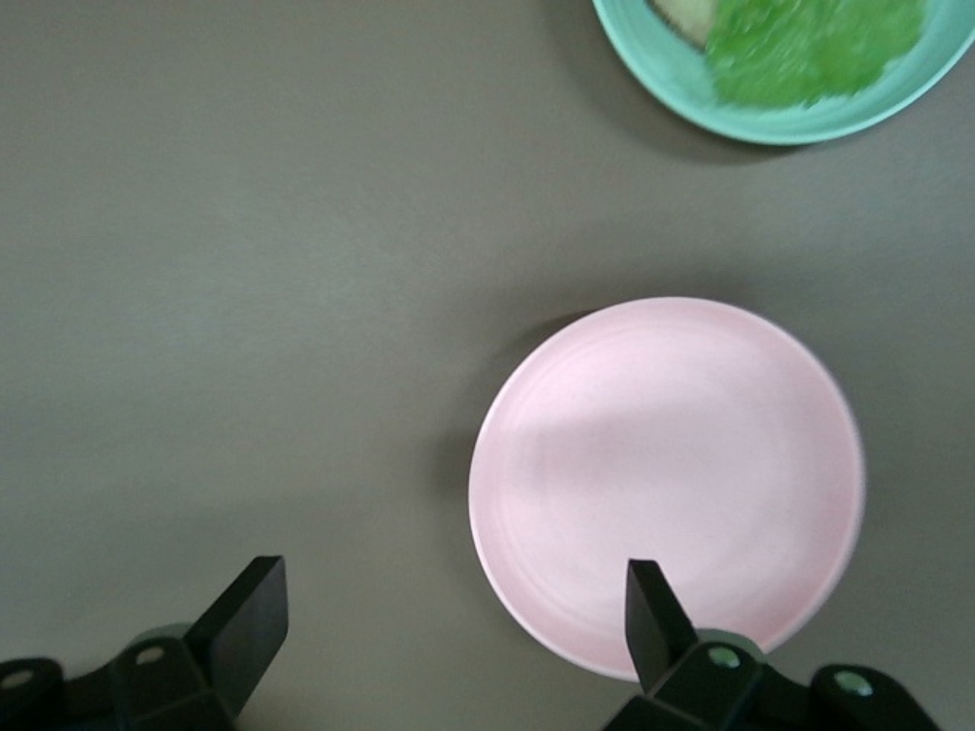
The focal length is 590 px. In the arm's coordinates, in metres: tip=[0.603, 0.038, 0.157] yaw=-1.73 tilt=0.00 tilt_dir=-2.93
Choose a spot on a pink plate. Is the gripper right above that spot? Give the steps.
Pink plate: at (672, 433)
Spot straight below the gripper: (472, 470)
Offset right in the image ≈ 0.108 m
Offset up in the image ≈ 0.013 m
Image right, in the arm's axes = (cos(yaw), sin(yaw)) = (cos(-1.73), sin(-1.73)) = (-0.159, -0.987)
Image up, in the arm's axes = (-sin(yaw), cos(yaw)) = (0.987, -0.159)
Move = offset right × image right + offset up × image up = 0.108 × (-0.159, -0.987) + 0.013 × (0.987, -0.159) = (-0.004, -0.109) m
New position = tip + move = (0.603, 0.038) + (-0.004, -0.109) = (0.599, -0.071) m
Length of the move = √((-0.004)² + (-0.109)²) = 0.109 m
Lined up (within 0.02 m)? 0.109 ≥ 0.02, so no
